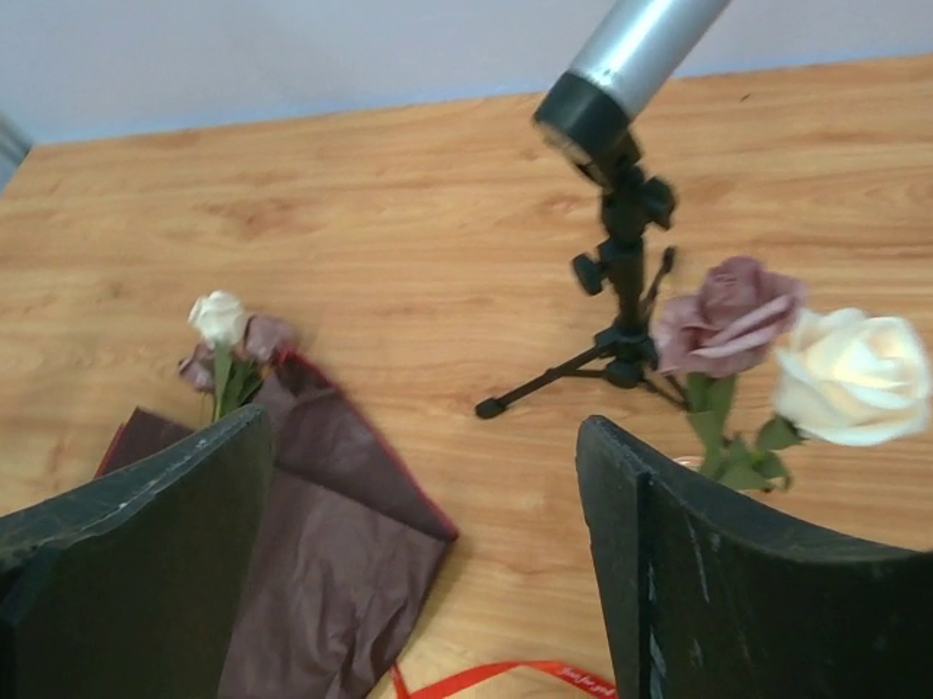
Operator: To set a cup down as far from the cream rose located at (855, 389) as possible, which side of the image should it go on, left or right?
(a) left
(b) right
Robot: a
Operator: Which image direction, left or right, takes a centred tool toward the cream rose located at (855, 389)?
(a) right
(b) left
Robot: a
